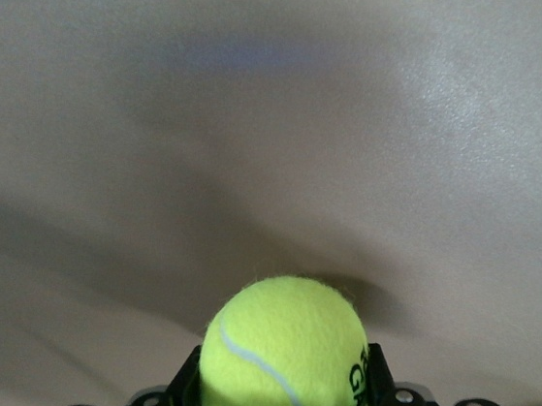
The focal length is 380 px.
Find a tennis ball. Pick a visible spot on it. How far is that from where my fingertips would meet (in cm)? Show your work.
Where the fingertips would meet: at (288, 360), depth ≈ 16.4 cm
Tennis ball: at (285, 349), depth ≈ 11.7 cm
Ahead = object depth - fingertip depth = 11.7 - 16.4 = -4.7 cm
Right of the fingertips ≈ 0.2 cm
Down from the fingertips ≈ -2.1 cm
Distance = sqrt(ahead^2 + right^2 + down^2) = sqrt((-4.7)^2 + 0.2^2 + (-2.1)^2) = 5.2 cm
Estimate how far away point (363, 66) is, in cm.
13.4
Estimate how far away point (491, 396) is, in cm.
18.4
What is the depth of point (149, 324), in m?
0.182
